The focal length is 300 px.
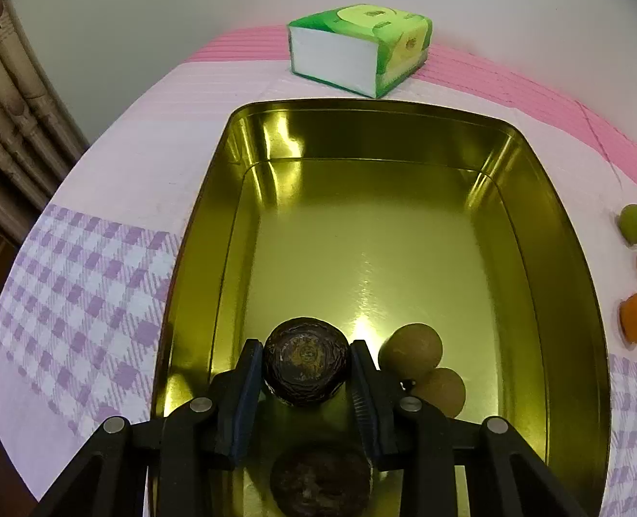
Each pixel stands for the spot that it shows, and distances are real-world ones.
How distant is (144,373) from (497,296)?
19.4 centimetres

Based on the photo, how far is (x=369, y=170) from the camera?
0.186 m

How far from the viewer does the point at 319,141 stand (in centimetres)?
17.7

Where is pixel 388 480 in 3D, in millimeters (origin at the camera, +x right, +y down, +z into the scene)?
(32, 97, 103)

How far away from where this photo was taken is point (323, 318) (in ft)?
0.463

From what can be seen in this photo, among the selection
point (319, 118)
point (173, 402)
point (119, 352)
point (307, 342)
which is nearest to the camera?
point (173, 402)

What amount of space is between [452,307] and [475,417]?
58 millimetres

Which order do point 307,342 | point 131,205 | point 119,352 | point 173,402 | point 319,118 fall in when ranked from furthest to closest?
point 131,205
point 319,118
point 119,352
point 307,342
point 173,402

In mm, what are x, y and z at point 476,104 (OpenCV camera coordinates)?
(160, -158, 242)

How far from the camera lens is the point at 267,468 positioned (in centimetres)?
10.7

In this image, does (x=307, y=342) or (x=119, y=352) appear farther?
(x=119, y=352)

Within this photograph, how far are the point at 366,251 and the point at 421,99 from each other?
18.2 cm

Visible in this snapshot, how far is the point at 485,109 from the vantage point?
0.779ft

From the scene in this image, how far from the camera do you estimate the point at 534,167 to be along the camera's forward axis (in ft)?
0.436

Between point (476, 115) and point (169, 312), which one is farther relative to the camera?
point (476, 115)

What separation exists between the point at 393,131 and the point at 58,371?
260 millimetres

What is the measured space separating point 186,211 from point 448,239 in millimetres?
161

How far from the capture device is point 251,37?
1.116ft

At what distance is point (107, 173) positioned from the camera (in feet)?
0.672

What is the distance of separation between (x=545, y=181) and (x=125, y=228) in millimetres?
261

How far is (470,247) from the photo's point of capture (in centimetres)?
15.9

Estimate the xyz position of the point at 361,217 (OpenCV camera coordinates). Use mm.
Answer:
(25, -23, 169)

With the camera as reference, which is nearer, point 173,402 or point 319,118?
point 173,402
